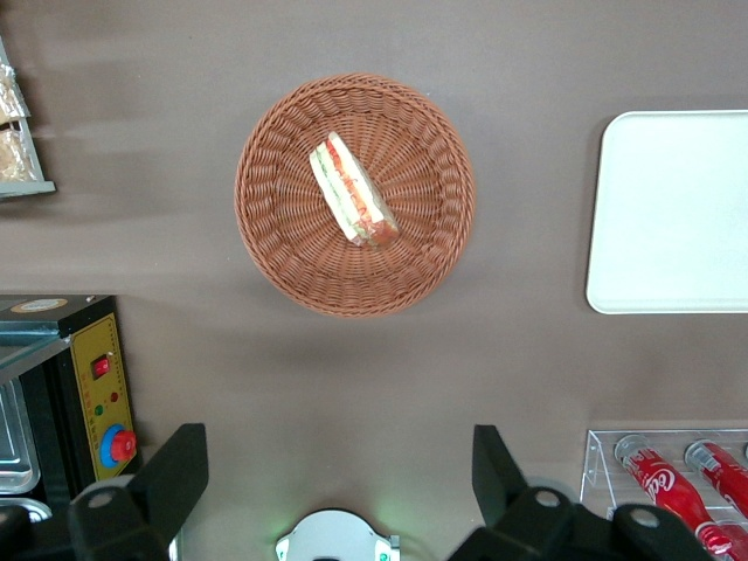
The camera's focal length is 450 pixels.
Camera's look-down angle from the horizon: 76 degrees
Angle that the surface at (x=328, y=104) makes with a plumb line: 30 degrees
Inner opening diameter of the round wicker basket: 27.4 centimeters
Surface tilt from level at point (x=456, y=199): 59 degrees
